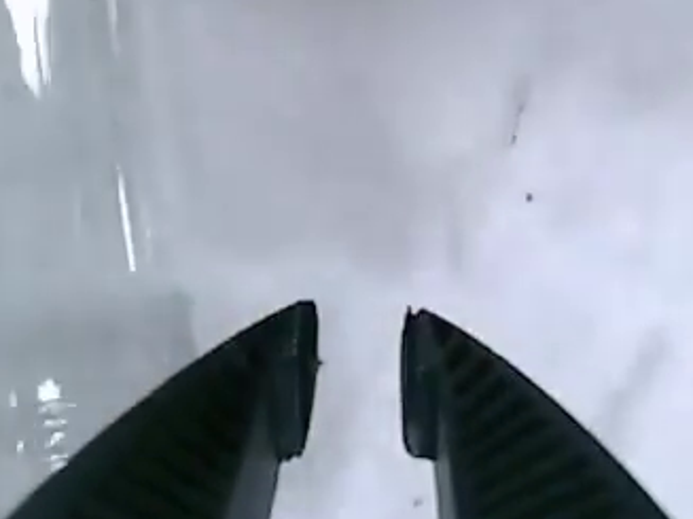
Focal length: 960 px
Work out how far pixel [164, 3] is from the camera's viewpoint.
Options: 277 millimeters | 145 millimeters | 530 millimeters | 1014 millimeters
145 millimeters
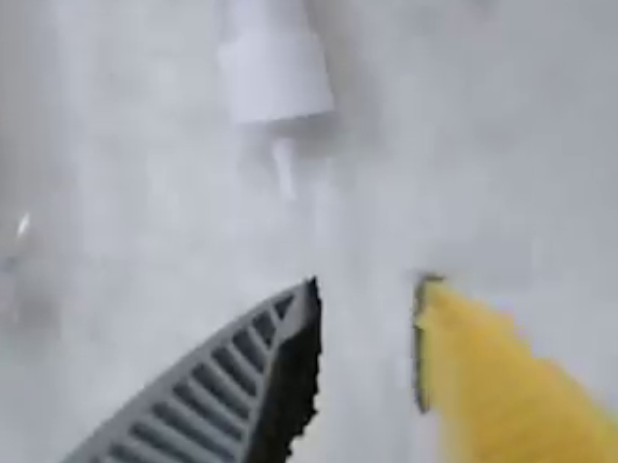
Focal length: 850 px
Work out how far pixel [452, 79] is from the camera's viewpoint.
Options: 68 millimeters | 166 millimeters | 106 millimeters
166 millimeters
